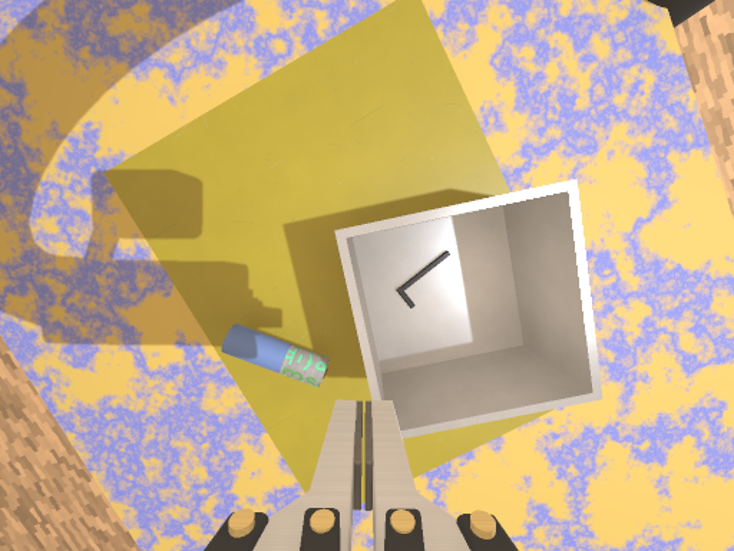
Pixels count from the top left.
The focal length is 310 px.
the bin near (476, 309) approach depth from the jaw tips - 11.1 centimeters
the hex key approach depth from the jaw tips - 10.7 centimeters
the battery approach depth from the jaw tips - 9.5 centimeters
